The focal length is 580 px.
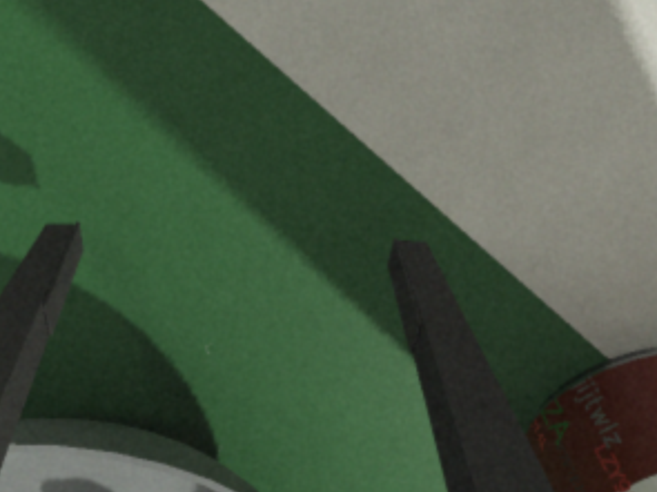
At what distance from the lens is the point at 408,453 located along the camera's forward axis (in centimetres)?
19.9

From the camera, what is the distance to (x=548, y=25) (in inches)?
4.36

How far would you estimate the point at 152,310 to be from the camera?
0.148 m

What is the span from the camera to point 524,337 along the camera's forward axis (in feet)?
0.552

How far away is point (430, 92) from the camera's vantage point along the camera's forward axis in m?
0.117
